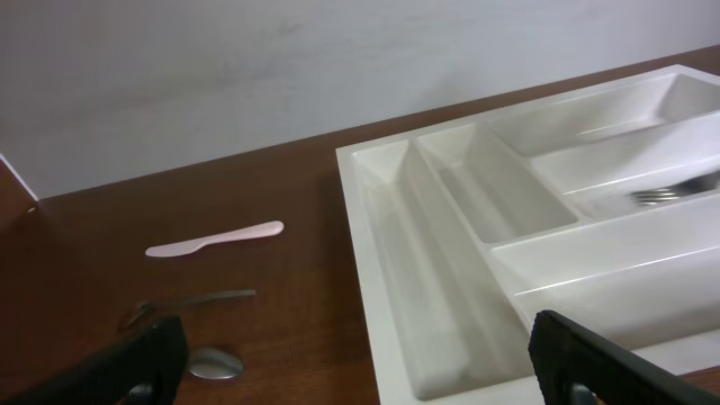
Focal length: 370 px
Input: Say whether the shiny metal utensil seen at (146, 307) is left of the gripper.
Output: yes
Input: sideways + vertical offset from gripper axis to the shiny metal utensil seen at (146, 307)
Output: It's 21.1 centimeters left and 17.7 centimeters down in the gripper's frame.
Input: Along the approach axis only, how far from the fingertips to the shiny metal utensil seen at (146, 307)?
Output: 20.4 centimeters more.
